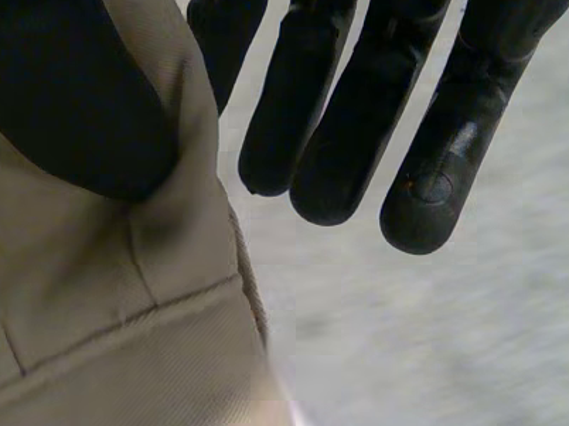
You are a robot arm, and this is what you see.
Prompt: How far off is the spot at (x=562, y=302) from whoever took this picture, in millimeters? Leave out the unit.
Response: 490

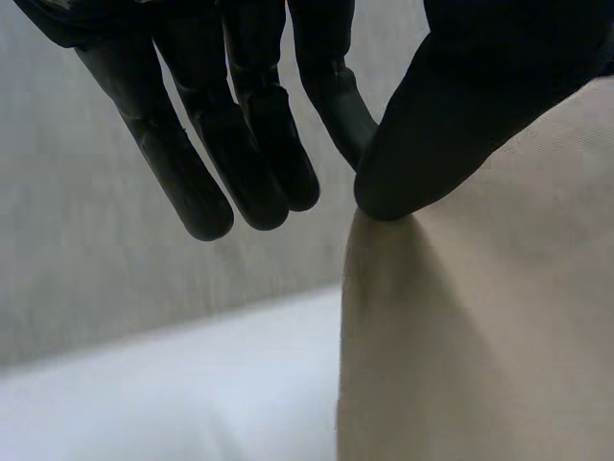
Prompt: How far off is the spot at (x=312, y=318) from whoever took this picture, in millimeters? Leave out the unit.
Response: 555

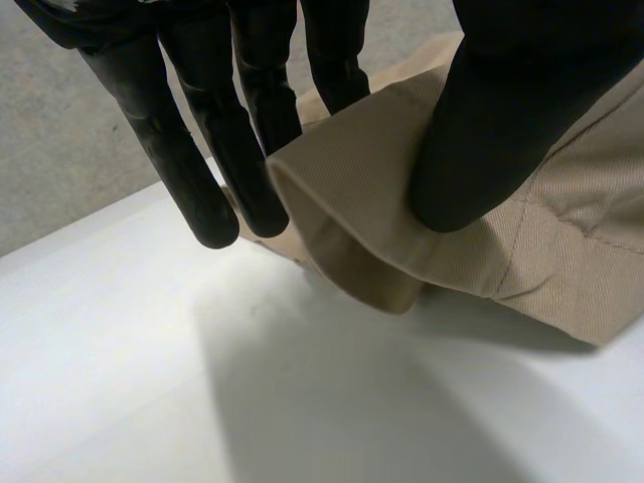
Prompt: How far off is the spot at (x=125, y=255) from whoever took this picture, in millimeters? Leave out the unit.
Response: 372

